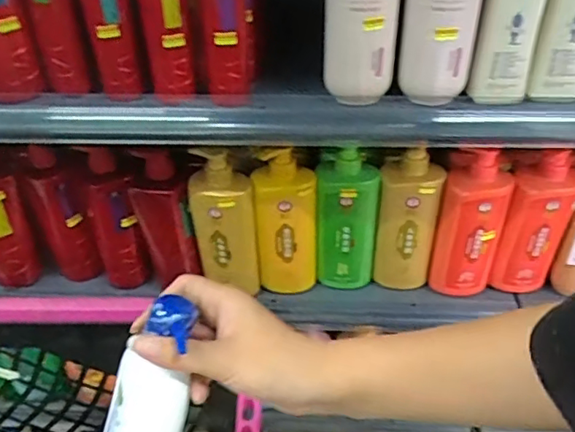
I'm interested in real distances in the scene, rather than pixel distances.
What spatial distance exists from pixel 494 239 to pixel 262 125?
368mm

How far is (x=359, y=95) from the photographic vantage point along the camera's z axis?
62.5cm

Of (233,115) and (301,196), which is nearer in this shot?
(233,115)

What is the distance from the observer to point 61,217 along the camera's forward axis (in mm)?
816

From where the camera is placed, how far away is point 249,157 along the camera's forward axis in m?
0.766

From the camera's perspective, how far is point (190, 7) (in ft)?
1.900

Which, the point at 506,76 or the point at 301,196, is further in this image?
the point at 301,196

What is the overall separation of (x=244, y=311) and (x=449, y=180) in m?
0.428

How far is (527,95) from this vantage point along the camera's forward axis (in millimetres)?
625

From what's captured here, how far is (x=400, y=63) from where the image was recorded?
61.0cm

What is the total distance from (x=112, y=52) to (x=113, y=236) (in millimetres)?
299

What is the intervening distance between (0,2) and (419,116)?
46.5cm

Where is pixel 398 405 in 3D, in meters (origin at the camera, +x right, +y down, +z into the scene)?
(0.078, 0.133, 0.398)

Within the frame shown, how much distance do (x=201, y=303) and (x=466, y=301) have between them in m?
0.541

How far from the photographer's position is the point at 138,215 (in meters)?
0.801

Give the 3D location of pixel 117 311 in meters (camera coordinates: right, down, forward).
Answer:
(-0.214, 0.119, 0.713)

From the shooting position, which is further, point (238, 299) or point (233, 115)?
point (233, 115)

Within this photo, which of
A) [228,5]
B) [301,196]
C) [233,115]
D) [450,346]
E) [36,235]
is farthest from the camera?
[36,235]

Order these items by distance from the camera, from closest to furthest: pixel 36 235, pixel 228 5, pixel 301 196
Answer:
pixel 228 5, pixel 301 196, pixel 36 235

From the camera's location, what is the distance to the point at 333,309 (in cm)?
86.1

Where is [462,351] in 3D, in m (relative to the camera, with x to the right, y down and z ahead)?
(0.123, 0.095, 0.399)

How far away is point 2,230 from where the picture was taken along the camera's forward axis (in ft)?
2.635

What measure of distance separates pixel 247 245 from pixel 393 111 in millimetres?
280
